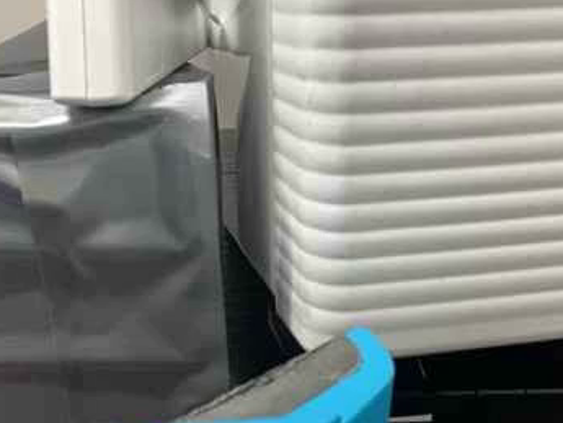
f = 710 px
[request] distance from point 407,239 to point 276,131, in millimetres? Return JSON.
[reply] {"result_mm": 49}
[request] Which is farther out, point 110,307 or point 415,67? Return JSON.
[reply] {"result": "point 110,307"}
[request] At what distance from the camera does point 276,131 appear, in millimetres? Return JSON.
[reply] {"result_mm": 205}
[request] Has point 286,195 got more than 100 mm of space between it and the camera? Return JSON.
[reply] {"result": true}
[request] What is the depth value of point 407,239, in millimetres? Return JSON.
[reply] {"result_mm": 188}
